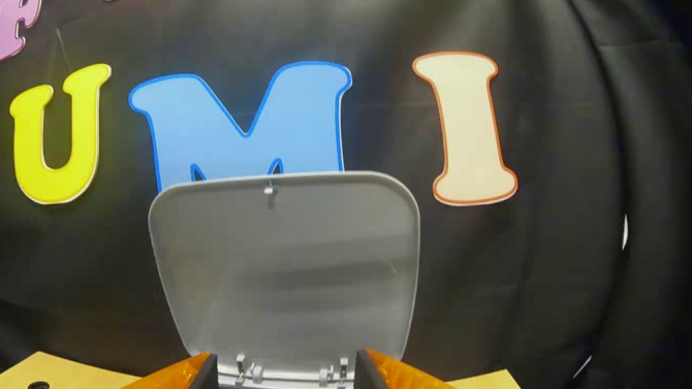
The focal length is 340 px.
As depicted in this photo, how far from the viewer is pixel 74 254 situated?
0.46m

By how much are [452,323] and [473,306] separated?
5.0 centimetres

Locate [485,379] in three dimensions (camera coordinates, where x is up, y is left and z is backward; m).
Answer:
(-0.419, -0.315, -0.546)

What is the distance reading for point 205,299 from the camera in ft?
0.70

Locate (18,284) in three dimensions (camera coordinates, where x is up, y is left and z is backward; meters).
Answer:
(-0.212, 0.703, -0.424)

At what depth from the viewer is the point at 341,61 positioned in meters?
0.48

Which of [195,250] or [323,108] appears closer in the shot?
[195,250]

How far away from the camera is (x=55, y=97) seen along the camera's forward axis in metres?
0.44

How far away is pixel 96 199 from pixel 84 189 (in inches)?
1.48

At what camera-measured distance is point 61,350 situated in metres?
0.46

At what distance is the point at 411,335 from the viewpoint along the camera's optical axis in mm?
532

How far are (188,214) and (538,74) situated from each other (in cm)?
63.4

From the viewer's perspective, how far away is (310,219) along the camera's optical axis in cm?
20.4

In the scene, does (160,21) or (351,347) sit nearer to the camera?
(351,347)

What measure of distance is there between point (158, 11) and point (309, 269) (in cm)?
58.9

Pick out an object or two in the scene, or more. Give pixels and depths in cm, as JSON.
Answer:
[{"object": "desktop", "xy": [67, 384], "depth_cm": 37.0}]

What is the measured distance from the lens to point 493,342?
0.55m
